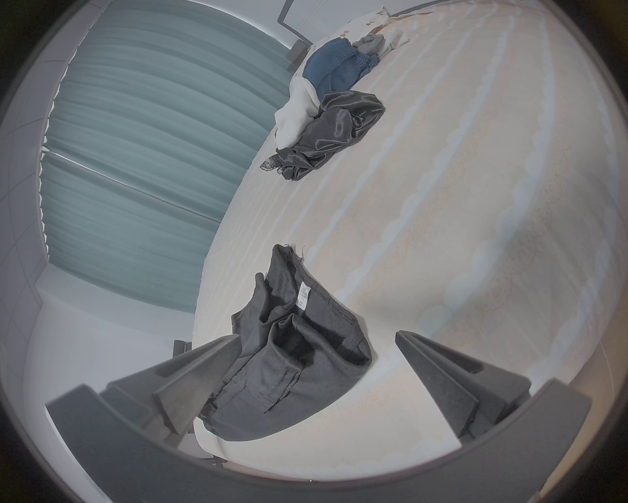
- Point [206, 247] is less than 800 mm from camera, true?
= no
- Could you check which is nearer to the camera, point [364, 175] or point [346, 290]?
= point [346, 290]
- Measure how far point [295, 239] and point [346, 96] are from each other. Use millimetres. Just the number.
= 252
- distance camera point [328, 324]
Use millimetres. Just the number.
= 165
